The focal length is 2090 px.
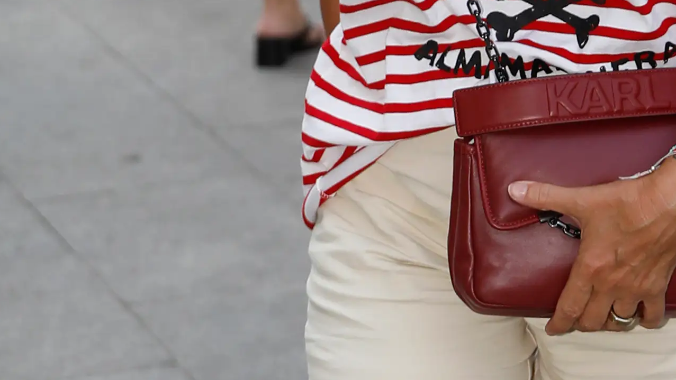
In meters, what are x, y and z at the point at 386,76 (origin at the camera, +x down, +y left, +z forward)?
(-0.13, -0.06, 2.40)

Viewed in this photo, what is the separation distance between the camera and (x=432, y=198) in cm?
240

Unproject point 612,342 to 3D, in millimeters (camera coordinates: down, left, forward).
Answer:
(180, -324, 2445)

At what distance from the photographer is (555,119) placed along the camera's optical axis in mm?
2238

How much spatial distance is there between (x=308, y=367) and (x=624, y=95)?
1.77 ft

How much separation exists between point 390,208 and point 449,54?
199mm

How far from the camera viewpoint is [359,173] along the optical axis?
8.11 feet

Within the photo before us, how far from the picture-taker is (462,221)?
7.42ft

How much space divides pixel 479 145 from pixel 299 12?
4.34 metres

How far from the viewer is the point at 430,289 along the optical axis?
242cm

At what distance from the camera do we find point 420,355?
2.39 m

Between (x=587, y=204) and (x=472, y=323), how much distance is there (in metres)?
0.27

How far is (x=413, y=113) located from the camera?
2.39 metres

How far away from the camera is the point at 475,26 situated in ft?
7.67

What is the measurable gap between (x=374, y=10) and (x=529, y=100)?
0.87ft

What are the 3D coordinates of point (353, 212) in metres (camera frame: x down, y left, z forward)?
(0.03, -0.02, 2.48)

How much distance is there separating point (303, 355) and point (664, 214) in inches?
94.9

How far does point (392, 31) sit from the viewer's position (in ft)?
7.88
